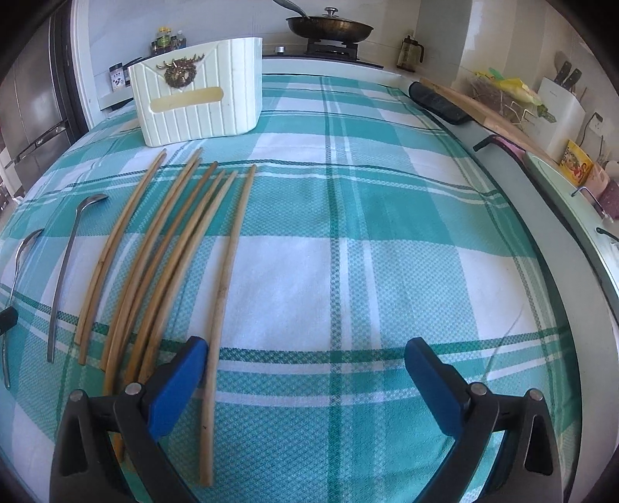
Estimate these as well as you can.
1. checking depth order, point [226, 444] or point [422, 218] nearer the camera? Answer in a sentence.
I'd say point [226, 444].
2. Distance from point [401, 341] to point [383, 100]? Tell me briefly.
Roughly 49.7 cm.
3. In this picture, how far from the camera is point [310, 466]? Tell me briefly.
Maybe 7.9 cm.
4. What is the Euclidean distance between point [310, 466] and point [139, 230]? Answer in a sentence.
It's about 19.1 cm.
5. How far does the camera sit from point [383, 100]? Tell me briefly.
Looks like 39.5 cm.
6. Where along the depth axis is point [401, 341], counting from the camera? Tell me briefly.
Approximately 11.8 cm.
7. Which is the more distant of point [120, 332] and point [139, 230]? Answer in a sentence.
I think point [139, 230].
8. Distance from point [422, 218] to point [226, 444]? Tell me briefly.
20.3 cm or so.
